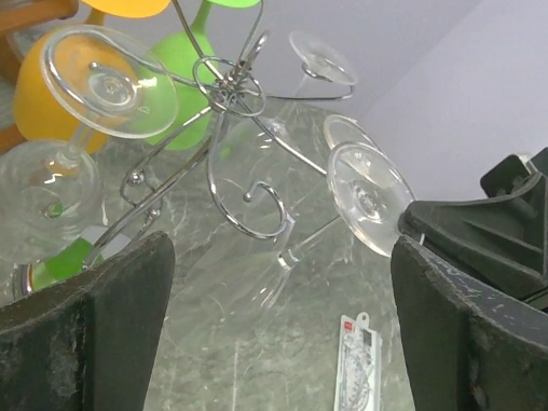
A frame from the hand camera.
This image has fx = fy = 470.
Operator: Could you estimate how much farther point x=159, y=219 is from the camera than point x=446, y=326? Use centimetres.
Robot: About 53.7 cm.
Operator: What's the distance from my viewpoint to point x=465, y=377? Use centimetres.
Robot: Around 8.4 cm.
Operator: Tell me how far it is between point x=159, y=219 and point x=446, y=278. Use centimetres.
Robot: I'd say 56.1 cm.
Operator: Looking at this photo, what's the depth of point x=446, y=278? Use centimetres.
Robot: Looks like 10.4 cm.
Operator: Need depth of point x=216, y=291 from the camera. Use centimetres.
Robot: Close to 62.0 cm.
